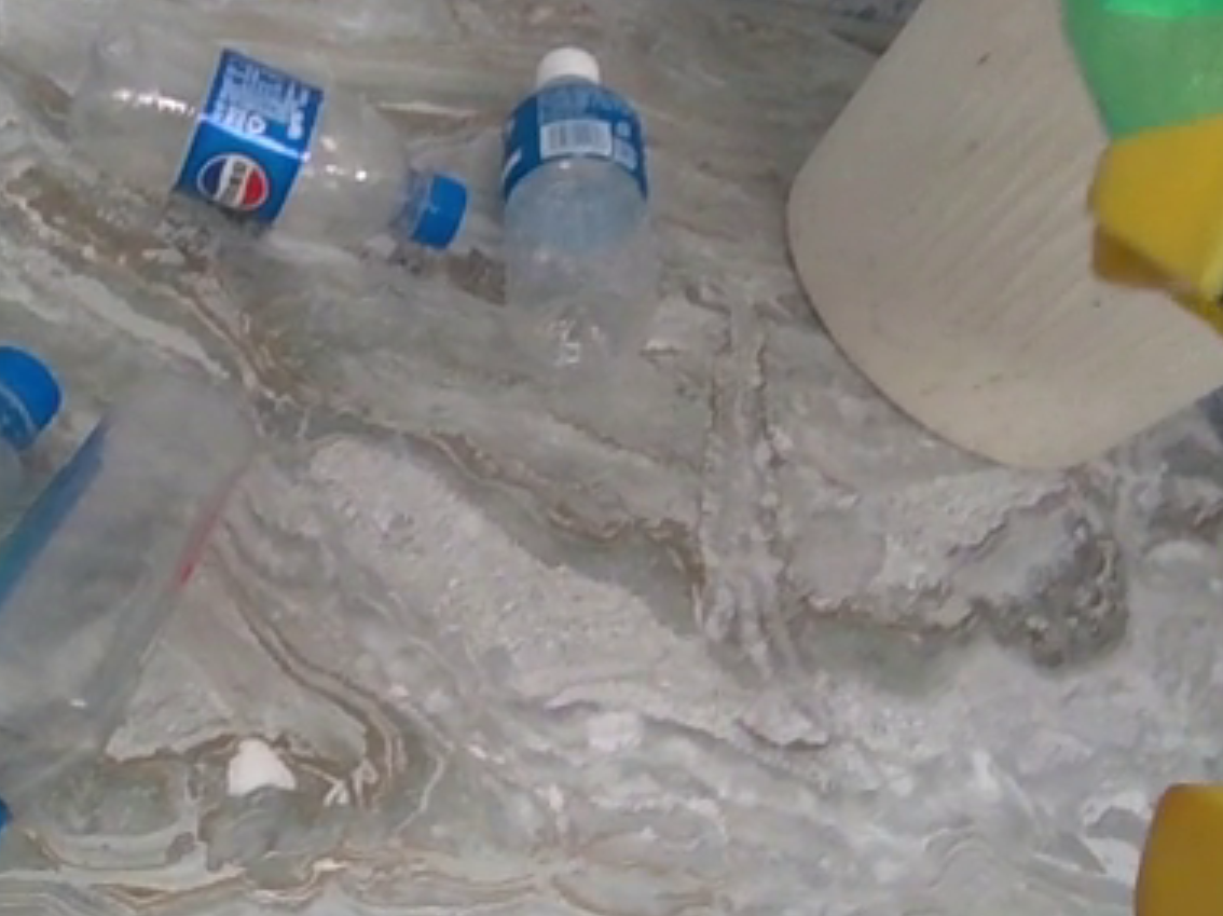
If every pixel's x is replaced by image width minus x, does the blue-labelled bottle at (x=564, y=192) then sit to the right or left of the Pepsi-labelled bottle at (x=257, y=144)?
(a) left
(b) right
(a)
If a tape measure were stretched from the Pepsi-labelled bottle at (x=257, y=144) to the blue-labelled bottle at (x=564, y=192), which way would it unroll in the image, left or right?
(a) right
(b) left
(a)
